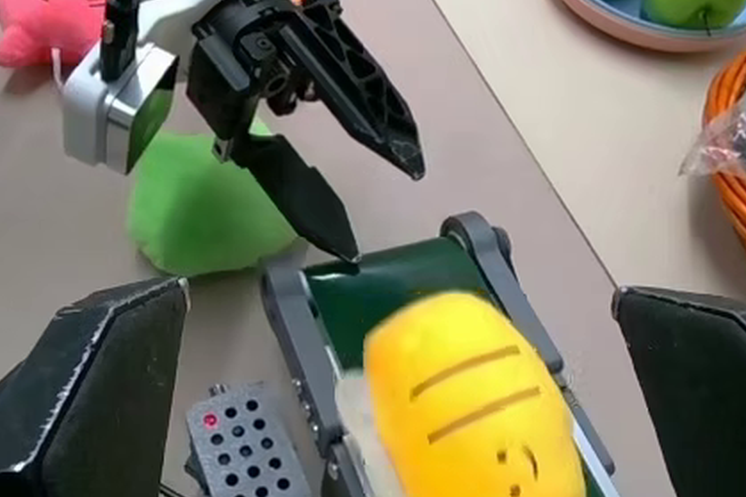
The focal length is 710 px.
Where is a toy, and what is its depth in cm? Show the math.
Pixel: (478, 426)
Edges: (392, 466), (564, 397)
Size in the image = √((564 - 392)² + (466 - 397)²) = 185 px
Physical size ≈ 6.9 cm
Distance = focal length × physical size / size in the image = 710 × 6.9 / 185 = 26.5 cm
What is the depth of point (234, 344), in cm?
35.7
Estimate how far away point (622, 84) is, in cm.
52.5
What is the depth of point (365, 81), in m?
0.27
